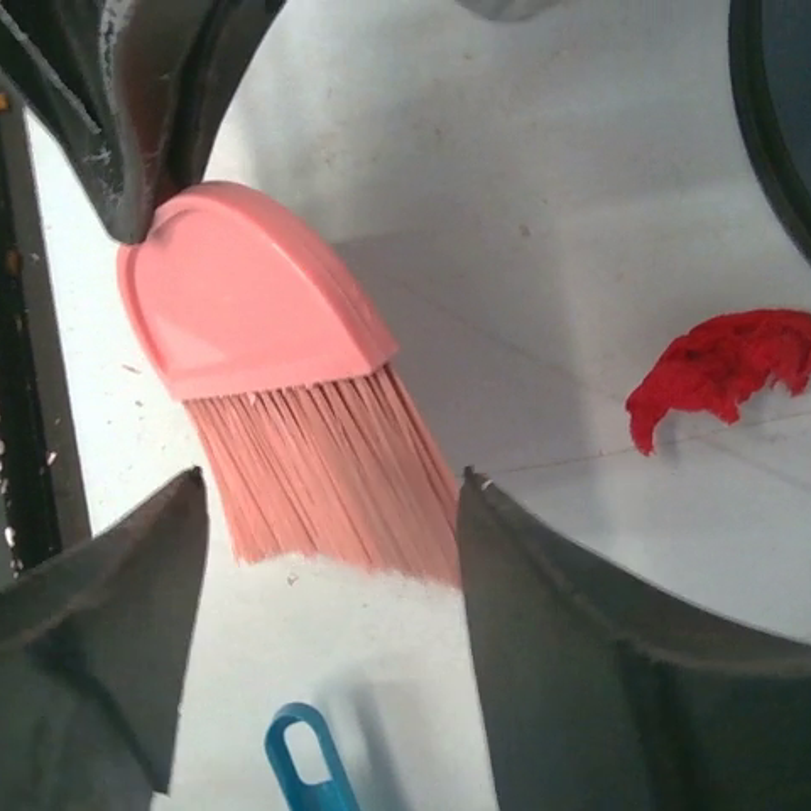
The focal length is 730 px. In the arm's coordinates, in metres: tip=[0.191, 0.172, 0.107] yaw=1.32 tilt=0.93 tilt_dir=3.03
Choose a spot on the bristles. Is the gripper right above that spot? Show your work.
Bristles: at (328, 473)
Where the gripper would land: (353, 478)
Gap right in the picture ~ -0.007 m
Gap up in the picture ~ 0.000 m
Picture right, in the arm's axes = (cos(yaw), sin(yaw)) = (cos(1.32), sin(1.32)) = (0.248, 0.969)
Picture up, in the arm's axes = (-sin(yaw), cos(yaw)) = (-0.969, 0.248)
Move = gap right * picture right + gap up * picture up = -0.007 * (0.248, 0.969) + 0.000 * (-0.969, 0.248) = (-0.002, -0.007) m
Goal = tip + move = (0.191, 0.172) + (-0.002, -0.007) = (0.189, 0.165) m
Distance to move = sqrt((-0.002)**2 + (-0.007)**2) = 0.007 m
Lined up (within 0.02 m)? 0.007 < 0.02, so yes
